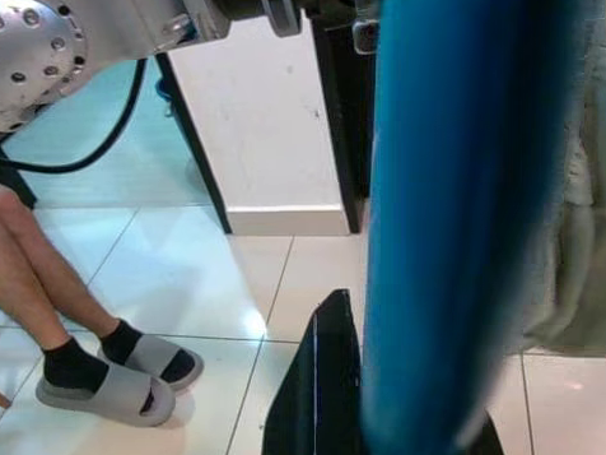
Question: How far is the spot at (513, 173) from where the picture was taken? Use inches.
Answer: 2.4 inches

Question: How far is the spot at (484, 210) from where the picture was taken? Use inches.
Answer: 2.4 inches

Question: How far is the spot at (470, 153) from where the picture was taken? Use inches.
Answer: 2.4 inches

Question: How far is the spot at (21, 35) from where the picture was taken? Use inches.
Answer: 8.1 inches

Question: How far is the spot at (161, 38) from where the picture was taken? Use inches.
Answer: 8.7 inches

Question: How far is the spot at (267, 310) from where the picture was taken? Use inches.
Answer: 45.5 inches

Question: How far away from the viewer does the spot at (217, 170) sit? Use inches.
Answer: 47.1 inches

